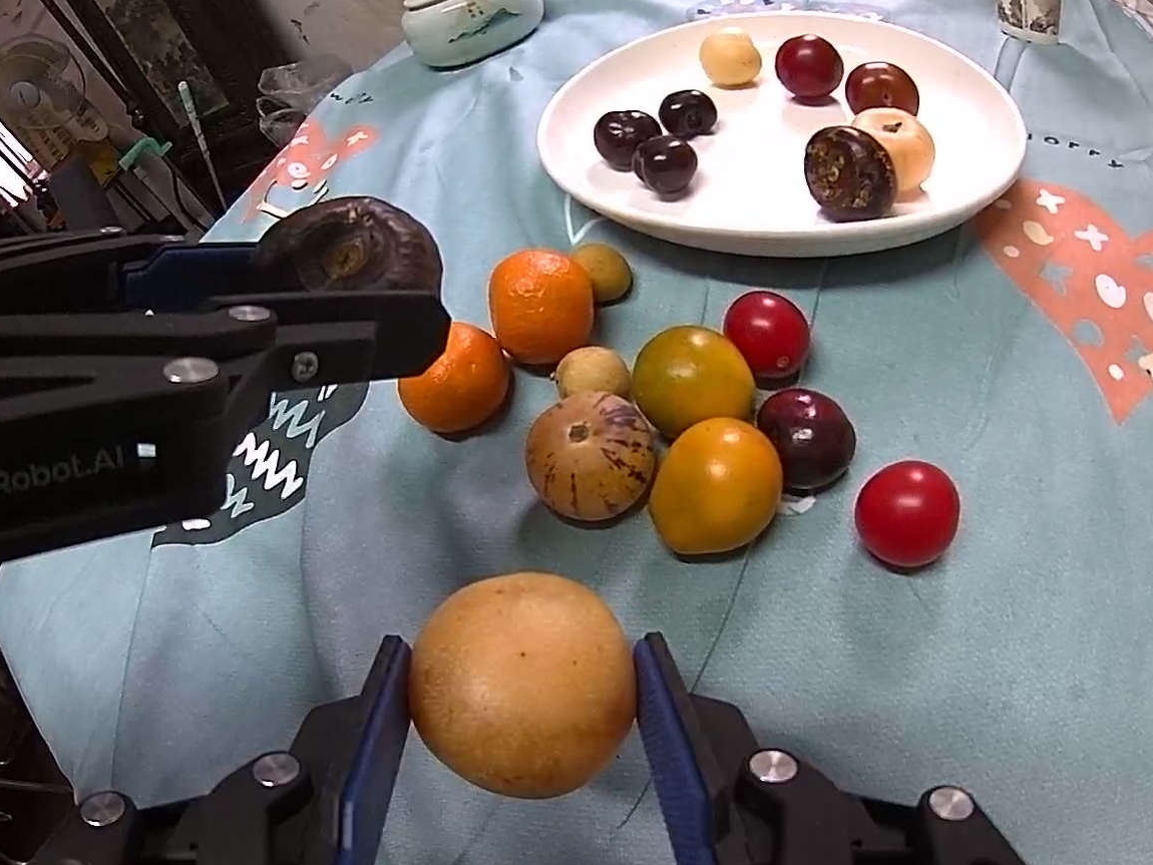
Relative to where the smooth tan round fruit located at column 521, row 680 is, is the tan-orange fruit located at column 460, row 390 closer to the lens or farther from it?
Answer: Farther.
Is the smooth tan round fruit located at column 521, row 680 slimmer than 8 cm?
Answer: Yes.
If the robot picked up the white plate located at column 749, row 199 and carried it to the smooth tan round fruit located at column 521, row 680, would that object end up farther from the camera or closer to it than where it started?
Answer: Closer.
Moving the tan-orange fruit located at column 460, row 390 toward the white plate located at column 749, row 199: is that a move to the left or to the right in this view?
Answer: Right.
